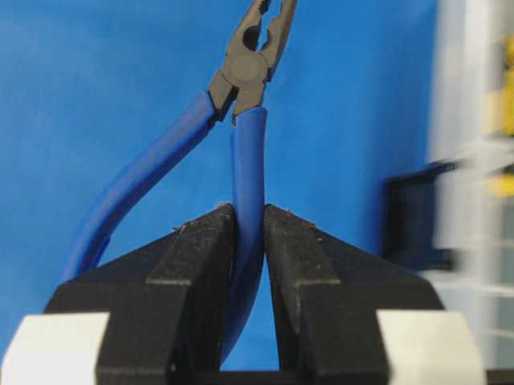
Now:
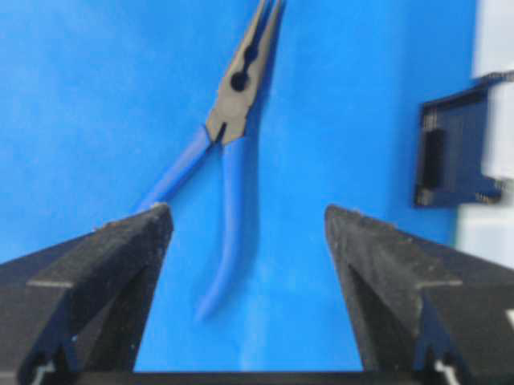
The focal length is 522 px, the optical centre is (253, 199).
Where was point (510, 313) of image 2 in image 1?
on the gripper
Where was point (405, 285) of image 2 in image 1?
on the gripper
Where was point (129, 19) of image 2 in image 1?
[150, 90]
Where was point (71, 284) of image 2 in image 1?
on the gripper
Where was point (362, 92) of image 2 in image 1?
[345, 172]
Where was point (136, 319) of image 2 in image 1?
on the gripper
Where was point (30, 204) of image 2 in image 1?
[42, 242]
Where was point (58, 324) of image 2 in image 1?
on the gripper
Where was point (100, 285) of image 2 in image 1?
on the gripper
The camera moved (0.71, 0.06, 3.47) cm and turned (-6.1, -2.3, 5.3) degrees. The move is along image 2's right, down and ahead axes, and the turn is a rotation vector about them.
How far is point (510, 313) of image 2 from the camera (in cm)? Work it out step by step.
In image 1: it moves with the camera, so can't triangulate
Estimated depth ≈ 7.9 cm
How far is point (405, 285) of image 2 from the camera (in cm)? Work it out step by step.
In image 1: it moves with the camera, so can't triangulate
Estimated depth ≈ 9.3 cm
